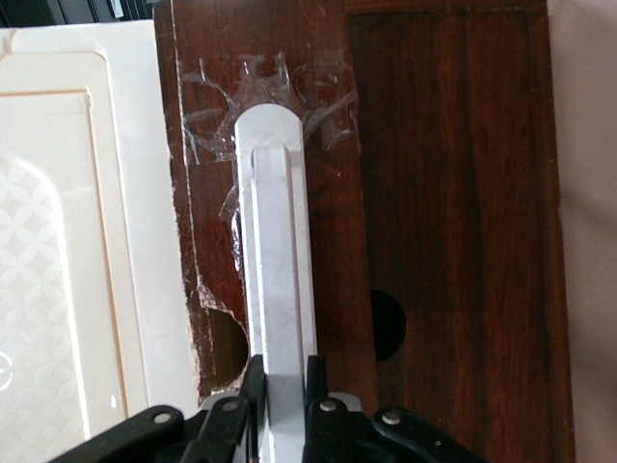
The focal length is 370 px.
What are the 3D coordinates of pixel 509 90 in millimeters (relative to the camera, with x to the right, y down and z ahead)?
(108, -80, 203)

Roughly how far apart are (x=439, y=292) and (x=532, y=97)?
119 millimetres

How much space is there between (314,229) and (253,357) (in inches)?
2.49

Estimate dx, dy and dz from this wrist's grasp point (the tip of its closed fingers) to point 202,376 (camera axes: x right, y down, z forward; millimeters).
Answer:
(-45, 22, 35)

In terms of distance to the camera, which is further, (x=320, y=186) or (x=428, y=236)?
(x=428, y=236)

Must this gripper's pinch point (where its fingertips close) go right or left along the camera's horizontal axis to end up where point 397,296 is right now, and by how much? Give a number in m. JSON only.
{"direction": "right", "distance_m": 0.059}

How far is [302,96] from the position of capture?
171 mm

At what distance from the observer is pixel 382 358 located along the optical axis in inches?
8.02

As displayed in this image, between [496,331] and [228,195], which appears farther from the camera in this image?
[496,331]

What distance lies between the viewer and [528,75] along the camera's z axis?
0.20 metres

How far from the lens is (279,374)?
13.9 cm

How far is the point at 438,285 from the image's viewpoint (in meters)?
0.20

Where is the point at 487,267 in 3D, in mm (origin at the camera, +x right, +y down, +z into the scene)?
(98, 17, 206)

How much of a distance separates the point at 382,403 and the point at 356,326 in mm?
57

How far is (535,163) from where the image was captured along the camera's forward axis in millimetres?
207

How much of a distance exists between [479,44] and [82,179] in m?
0.22

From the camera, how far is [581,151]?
19.2 cm

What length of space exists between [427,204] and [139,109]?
0.16m

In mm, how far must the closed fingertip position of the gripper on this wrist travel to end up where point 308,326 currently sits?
21

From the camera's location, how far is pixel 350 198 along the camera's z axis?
0.585 feet

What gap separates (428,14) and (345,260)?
137mm

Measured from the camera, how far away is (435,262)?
8.05 inches

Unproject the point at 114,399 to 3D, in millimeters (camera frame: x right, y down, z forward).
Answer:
(-110, 91, 207)

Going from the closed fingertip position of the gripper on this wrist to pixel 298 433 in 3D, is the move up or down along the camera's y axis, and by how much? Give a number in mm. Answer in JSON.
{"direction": "down", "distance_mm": 20}

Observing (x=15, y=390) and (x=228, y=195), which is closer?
(x=228, y=195)
